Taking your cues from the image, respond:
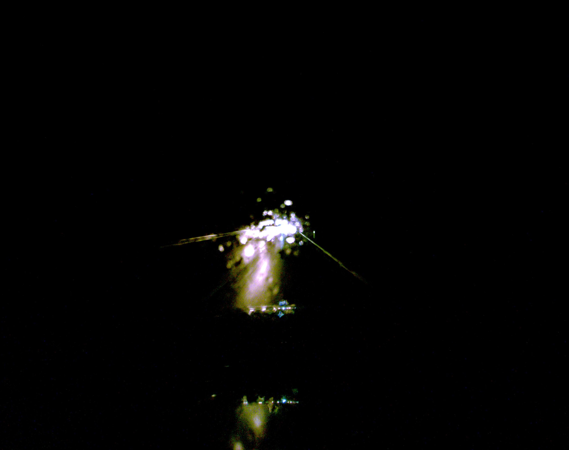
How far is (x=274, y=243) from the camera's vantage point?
16.8 meters

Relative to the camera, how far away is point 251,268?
288 inches

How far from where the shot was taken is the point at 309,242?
18.2 meters

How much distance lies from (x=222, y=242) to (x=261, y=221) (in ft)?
15.1

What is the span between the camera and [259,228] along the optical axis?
2233 centimetres

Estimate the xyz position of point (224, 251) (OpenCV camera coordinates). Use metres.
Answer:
(-3.57, 1.53, 11.89)

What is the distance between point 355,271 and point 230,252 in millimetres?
6992

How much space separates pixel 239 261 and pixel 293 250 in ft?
14.4

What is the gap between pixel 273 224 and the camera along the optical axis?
4992 cm

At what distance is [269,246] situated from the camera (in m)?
14.6

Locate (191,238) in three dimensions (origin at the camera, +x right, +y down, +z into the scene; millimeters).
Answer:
(-5925, 859, 12946)

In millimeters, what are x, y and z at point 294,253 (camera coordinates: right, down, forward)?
(335, 1532, 11064)

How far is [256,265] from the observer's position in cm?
786

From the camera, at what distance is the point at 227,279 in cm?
593

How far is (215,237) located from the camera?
17510 millimetres

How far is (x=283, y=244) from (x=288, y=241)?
3.03m

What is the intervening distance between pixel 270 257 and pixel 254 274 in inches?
130
